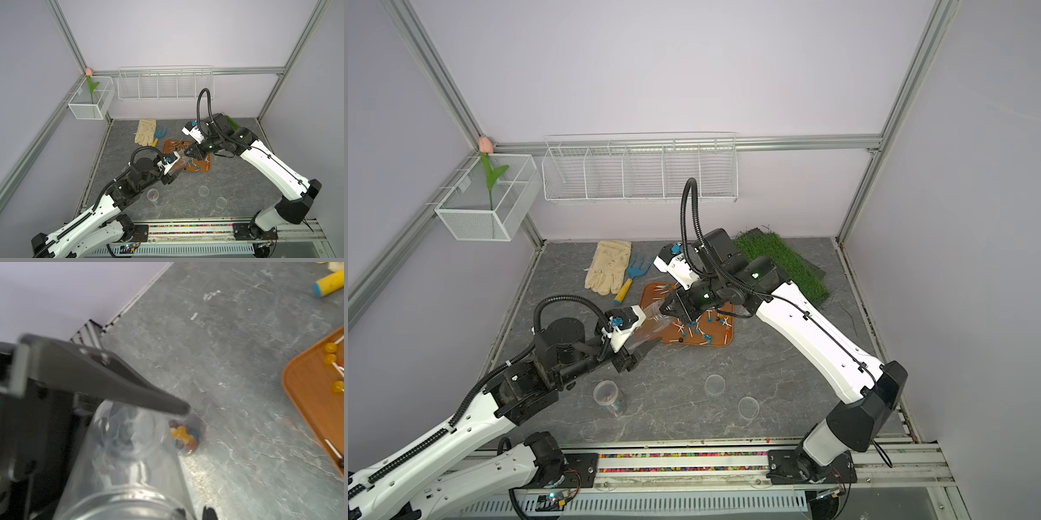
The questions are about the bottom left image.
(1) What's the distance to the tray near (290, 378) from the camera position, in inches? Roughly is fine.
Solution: 15 in.
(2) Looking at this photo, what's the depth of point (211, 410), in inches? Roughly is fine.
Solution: 17 in.
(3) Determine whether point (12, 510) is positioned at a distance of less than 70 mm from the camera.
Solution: Nope.
